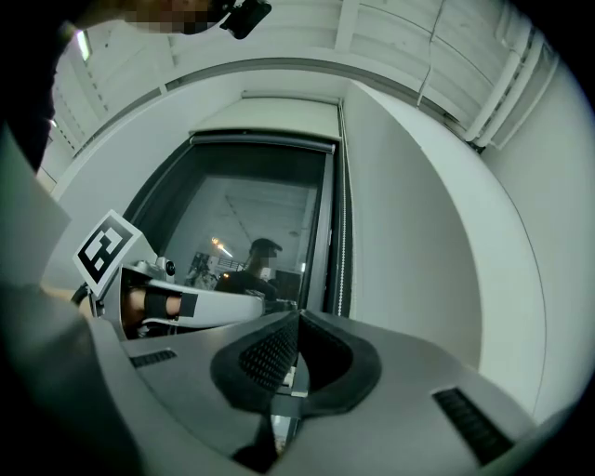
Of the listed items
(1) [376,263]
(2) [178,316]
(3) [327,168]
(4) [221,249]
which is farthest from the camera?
(3) [327,168]

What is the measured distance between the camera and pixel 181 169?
18.13 inches

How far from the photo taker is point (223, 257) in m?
0.339

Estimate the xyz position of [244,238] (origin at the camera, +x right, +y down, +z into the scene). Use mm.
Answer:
(-146, 2, 365)

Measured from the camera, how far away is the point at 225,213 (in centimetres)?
39.4

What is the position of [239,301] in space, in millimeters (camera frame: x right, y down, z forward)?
(-57, 61, 121)

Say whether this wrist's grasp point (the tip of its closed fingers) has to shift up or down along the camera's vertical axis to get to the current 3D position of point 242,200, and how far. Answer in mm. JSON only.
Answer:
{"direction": "up", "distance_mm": 171}

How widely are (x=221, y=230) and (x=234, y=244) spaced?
6.3 centimetres

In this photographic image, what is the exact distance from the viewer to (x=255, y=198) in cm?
42.6

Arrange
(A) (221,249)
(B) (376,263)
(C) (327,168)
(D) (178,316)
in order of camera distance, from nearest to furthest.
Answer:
(D) (178,316) < (B) (376,263) < (A) (221,249) < (C) (327,168)

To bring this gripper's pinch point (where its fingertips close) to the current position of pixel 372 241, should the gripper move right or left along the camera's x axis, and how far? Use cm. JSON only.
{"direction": "right", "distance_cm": 14.6}

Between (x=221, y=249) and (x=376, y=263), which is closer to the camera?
(x=376, y=263)

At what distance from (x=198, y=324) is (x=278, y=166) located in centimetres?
53.1

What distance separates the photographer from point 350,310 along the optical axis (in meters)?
0.251

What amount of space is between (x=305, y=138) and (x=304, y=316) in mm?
642

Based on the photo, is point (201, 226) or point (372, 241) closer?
point (372, 241)

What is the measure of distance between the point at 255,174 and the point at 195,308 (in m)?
0.480

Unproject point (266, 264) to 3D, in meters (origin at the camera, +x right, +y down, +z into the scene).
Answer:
(-0.081, 0.067, 0.341)

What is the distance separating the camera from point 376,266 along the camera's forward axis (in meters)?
0.222

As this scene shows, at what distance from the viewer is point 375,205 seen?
256 millimetres

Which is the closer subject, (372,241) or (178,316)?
(178,316)

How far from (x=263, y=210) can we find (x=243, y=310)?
330 mm

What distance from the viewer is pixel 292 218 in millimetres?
404

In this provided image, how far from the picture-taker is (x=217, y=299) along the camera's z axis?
10.9cm

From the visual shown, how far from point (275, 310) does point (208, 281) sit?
18.3cm

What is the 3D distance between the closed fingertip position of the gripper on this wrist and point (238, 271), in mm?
265

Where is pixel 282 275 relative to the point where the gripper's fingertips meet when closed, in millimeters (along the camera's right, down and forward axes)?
(-34, 40, 227)
